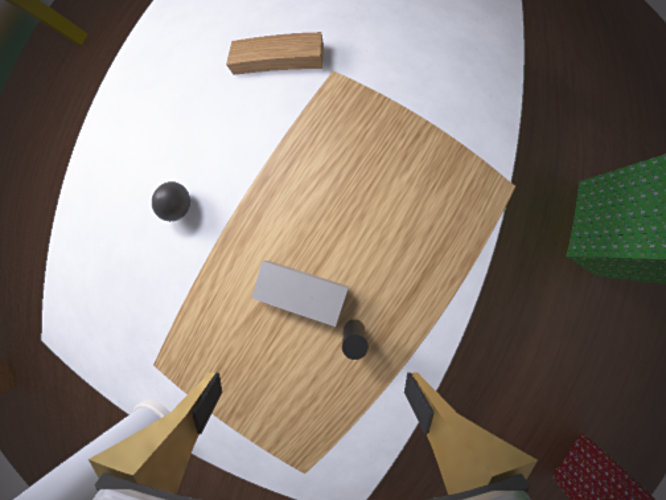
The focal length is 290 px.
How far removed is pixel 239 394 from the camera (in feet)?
1.20

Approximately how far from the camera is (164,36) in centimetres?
39.0

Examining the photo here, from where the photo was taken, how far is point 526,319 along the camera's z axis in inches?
42.30

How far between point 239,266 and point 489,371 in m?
1.20

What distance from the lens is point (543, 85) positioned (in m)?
1.09

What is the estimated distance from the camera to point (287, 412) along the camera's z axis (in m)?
0.36

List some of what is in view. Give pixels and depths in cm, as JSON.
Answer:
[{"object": "block", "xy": [300, 292], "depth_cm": 33.3}, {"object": "ball", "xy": [171, 201], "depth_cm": 32.5}, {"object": "cylinder", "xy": [354, 340], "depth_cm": 28.4}]

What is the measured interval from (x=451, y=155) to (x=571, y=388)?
5.104 feet

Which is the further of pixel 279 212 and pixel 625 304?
pixel 625 304

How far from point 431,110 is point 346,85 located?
12.2 cm

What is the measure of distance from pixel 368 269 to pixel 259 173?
0.622 feet

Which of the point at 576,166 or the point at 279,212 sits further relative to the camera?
the point at 576,166

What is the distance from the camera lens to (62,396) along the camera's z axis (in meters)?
1.22

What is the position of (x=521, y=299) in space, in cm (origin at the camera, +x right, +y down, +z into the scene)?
(83.9, 19.7, 107.9)

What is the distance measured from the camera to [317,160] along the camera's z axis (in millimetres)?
365

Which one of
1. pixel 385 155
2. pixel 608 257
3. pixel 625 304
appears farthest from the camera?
pixel 625 304

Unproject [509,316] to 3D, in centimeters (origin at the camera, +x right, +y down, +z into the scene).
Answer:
(78.0, 27.1, 108.0)

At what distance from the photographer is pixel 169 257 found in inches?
14.80
